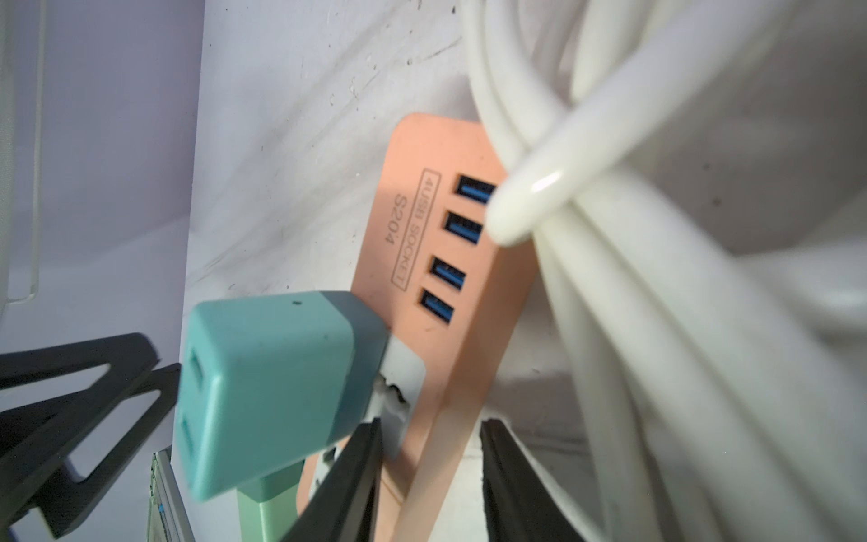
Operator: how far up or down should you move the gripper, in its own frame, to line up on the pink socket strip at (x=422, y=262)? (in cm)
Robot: Move 5 cm up.
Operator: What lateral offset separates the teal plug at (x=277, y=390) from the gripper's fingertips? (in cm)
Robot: Maybe 4 cm to the left.
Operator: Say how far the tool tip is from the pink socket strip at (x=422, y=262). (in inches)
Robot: About 2 in straight-line.
